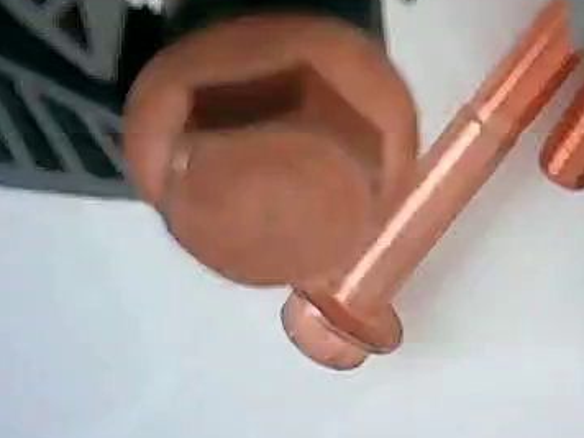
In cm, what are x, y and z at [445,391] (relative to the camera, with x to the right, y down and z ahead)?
(4.8, 5.4, 24.0)

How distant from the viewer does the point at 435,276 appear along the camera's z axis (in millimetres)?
245

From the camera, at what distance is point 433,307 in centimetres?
24.3

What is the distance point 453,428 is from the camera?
238mm

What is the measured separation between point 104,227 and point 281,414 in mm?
77

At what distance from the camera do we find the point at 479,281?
248 mm

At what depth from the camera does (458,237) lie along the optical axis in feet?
0.817

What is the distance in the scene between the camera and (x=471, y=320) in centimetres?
24.5

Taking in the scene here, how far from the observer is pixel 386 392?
0.235 m

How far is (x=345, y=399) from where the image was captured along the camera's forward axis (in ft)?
0.761

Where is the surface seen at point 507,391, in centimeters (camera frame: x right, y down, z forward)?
(7.0, 5.5, 24.5)
